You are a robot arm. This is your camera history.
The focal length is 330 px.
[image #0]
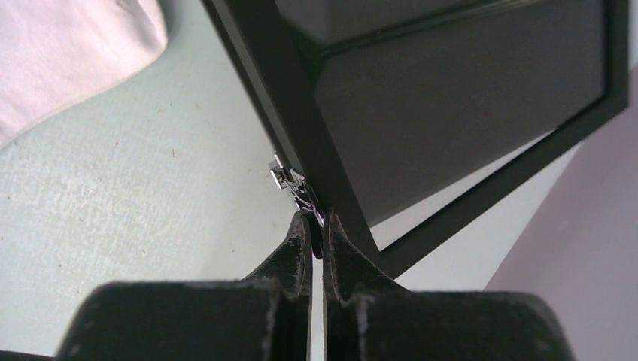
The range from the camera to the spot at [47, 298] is 260 millimetres.
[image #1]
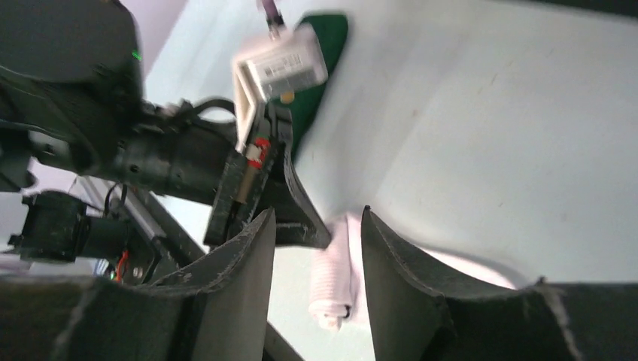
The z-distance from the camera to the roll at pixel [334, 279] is 272 millimetres.
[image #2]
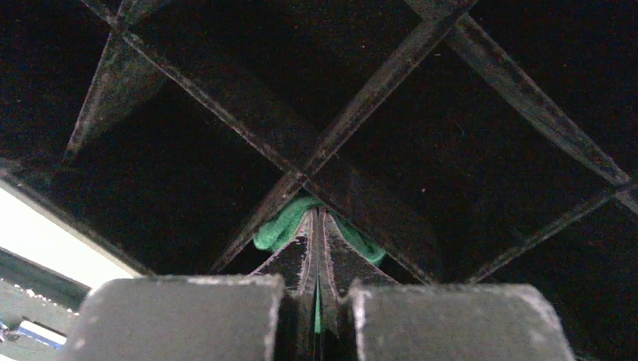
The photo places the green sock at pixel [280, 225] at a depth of 144 millimetres.
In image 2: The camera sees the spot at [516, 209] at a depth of 143 millimetres.
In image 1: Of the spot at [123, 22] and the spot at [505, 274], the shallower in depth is the spot at [123, 22].
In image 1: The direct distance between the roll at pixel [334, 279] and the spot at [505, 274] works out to 129 millimetres.
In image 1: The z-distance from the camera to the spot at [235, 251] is 95 millimetres.
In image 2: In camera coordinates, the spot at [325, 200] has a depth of 133 millimetres.
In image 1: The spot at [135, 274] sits 458 millimetres from the camera.
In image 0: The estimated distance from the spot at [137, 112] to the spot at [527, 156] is 292 millimetres.
